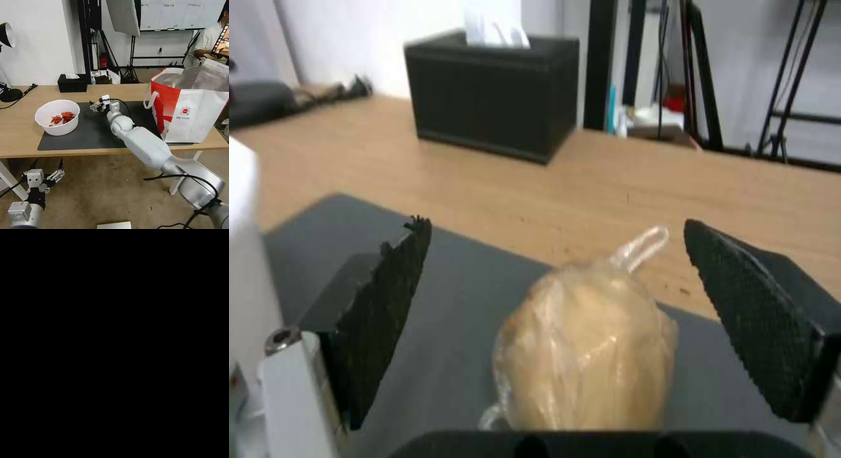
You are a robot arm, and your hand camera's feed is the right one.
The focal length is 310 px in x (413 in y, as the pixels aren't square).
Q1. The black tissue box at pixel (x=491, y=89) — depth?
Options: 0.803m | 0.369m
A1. 0.369m

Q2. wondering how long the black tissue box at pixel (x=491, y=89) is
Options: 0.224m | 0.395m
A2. 0.224m

